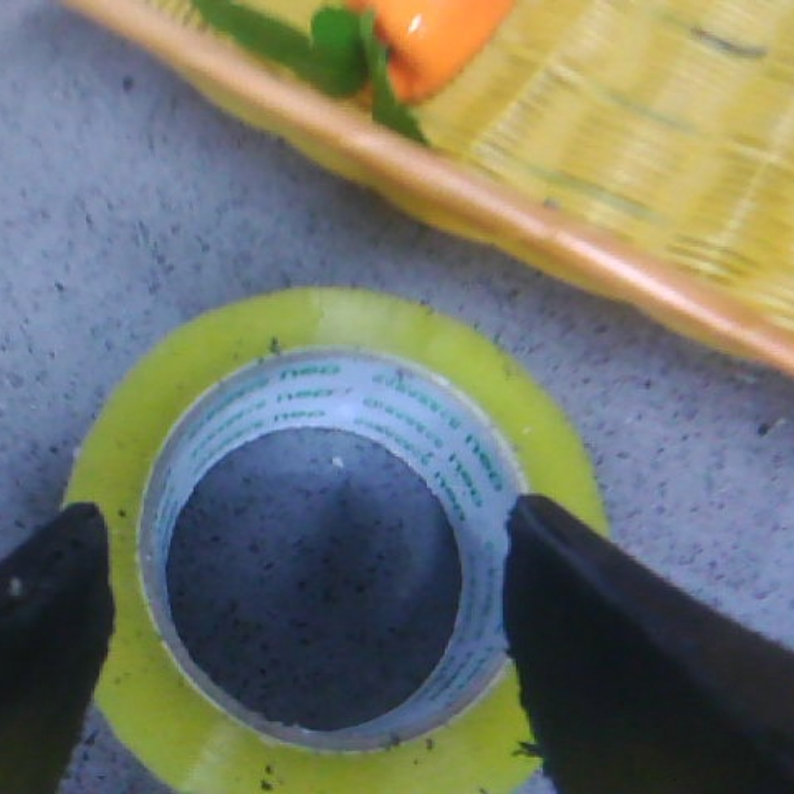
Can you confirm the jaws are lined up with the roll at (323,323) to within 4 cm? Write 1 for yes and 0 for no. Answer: 1
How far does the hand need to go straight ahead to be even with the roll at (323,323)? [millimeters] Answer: 67
